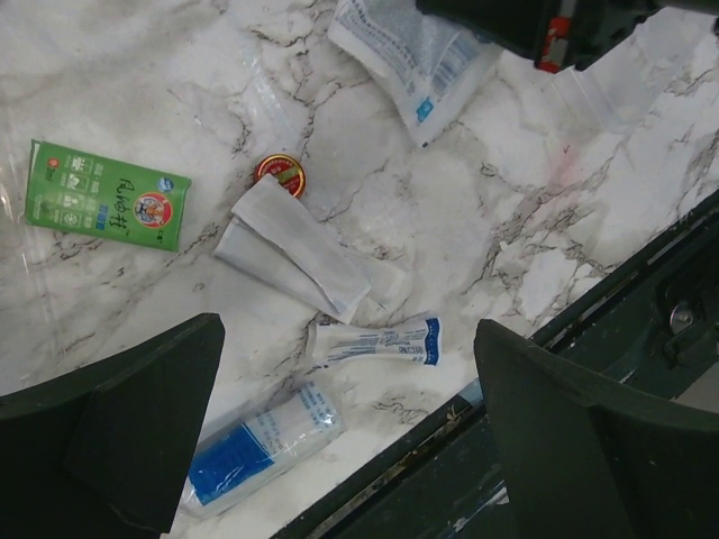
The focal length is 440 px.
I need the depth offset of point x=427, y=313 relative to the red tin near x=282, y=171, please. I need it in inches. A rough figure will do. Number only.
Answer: 2
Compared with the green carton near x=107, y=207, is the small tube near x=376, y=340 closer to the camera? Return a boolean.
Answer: False
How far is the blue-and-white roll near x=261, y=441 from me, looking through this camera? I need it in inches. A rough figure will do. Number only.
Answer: 9
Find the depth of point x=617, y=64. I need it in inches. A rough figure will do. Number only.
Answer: 12
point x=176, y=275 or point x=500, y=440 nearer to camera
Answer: point x=500, y=440
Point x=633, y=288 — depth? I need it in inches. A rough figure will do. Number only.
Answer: 14
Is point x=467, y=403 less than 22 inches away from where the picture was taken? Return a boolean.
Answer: True
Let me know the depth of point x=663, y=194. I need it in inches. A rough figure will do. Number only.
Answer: 14
